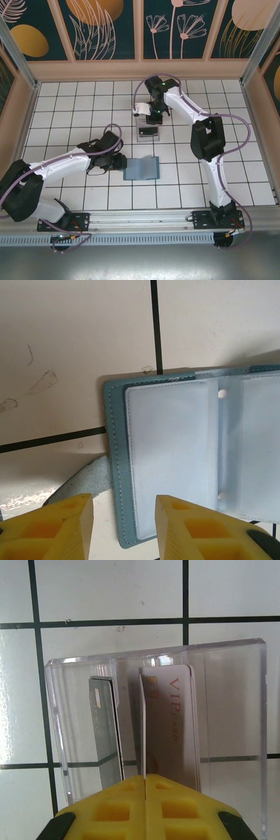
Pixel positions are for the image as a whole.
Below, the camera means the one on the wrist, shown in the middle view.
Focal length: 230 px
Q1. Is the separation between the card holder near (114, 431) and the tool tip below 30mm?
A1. No

